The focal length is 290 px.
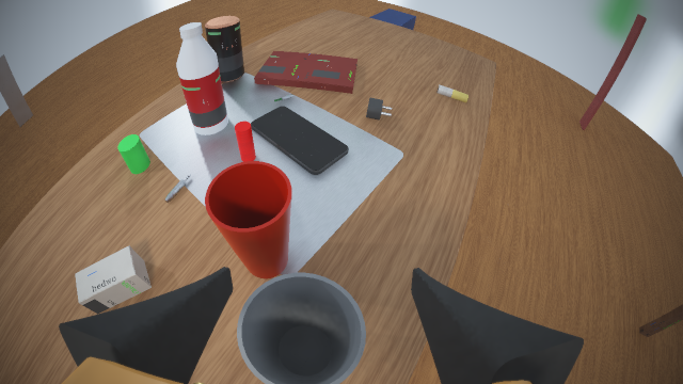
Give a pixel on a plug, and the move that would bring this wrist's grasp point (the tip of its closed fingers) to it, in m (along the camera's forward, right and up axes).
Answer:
[176, 189], offset (0.202, -0.202, 0.045)

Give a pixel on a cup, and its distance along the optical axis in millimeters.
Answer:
(253,206), 263 millimeters

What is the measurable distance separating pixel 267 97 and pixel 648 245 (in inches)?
112.85

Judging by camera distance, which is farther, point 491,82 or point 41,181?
point 41,181

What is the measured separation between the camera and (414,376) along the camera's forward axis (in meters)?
0.902

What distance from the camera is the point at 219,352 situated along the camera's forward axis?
0.227 m

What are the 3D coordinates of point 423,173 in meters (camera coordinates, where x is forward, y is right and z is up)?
(0.397, 0.116, 0.027)

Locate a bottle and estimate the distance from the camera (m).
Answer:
[201, 81], 0.337 m

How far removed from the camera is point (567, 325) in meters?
1.017

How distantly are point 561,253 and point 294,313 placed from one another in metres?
1.700

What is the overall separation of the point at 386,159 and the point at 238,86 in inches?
12.43

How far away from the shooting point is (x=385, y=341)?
251mm

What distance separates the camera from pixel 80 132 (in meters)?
1.548

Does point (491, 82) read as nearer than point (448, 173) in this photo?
No

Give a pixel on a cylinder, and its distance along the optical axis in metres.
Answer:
[244, 141], 0.348 metres

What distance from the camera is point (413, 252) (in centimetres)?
31.7

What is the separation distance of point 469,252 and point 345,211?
1130 millimetres

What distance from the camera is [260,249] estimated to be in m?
0.216

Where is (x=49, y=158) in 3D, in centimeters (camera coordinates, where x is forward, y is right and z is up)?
(136.3, -221.1, 25.5)

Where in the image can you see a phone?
(300, 140)

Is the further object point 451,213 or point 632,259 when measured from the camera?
point 632,259

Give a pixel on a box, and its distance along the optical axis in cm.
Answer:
[112,281], 21.5 cm

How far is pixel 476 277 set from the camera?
1178 mm
